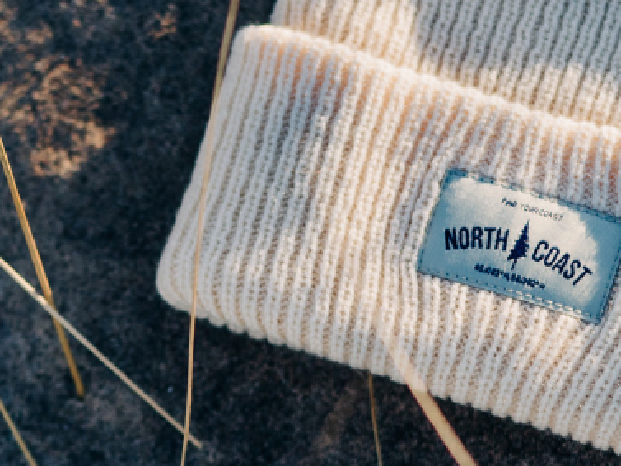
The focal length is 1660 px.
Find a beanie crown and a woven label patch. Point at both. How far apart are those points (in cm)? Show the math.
Beanie crown: pixel (578, 88), depth ≈ 52.6 cm
Woven label patch: pixel (524, 246), depth ≈ 51.3 cm
Difference in the image plane ≈ 5.3 cm
Depth difference = 52.6 - 51.3 = 1.3 cm
Straight-line distance = √(difference in the image plane² + depth difference²) = √(5.3² + 1.3²) = 5.5 cm
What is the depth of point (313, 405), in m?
0.544
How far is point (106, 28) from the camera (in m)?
0.564
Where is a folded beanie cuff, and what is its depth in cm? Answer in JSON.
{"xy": [605, 382], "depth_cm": 50.8}
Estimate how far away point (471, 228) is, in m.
0.515
